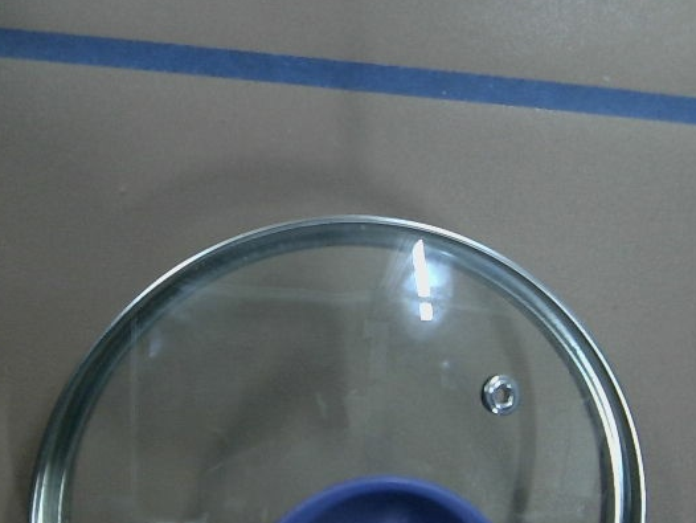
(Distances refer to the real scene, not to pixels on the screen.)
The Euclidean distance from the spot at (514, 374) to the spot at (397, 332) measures 0.042 m.
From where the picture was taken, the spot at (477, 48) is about 0.218 m away.
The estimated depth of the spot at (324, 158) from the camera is 0.211 m.
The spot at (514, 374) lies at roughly 0.213 m from the camera.
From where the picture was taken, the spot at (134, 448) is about 0.201 m away.
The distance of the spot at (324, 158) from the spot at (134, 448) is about 0.116 m.
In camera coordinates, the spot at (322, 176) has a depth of 0.211 m.
